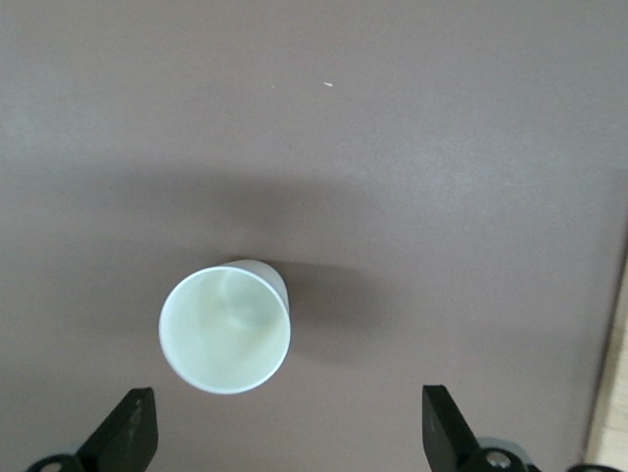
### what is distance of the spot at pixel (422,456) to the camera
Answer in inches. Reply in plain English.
From the viewpoint of this photo, the spot at pixel (422,456) is 13.6 inches away.

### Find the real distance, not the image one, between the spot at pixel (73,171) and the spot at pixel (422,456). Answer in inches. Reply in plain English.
The Euclidean distance from the spot at pixel (73,171) to the spot at pixel (422,456) measures 13.5 inches.

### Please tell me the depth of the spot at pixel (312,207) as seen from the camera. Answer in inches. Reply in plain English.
The camera sees the spot at pixel (312,207) at a depth of 13.0 inches.

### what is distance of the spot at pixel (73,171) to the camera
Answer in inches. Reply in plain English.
The camera is separated from the spot at pixel (73,171) by 13.5 inches.

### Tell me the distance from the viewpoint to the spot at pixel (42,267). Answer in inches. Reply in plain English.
The spot at pixel (42,267) lies at roughly 13.9 inches from the camera.

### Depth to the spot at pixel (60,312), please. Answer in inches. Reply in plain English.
From where the picture was taken, the spot at pixel (60,312) is about 14.1 inches away.

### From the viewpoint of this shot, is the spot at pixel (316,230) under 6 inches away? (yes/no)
no

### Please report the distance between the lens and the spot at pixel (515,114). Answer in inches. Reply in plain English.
The spot at pixel (515,114) has a depth from the camera of 12.3 inches.

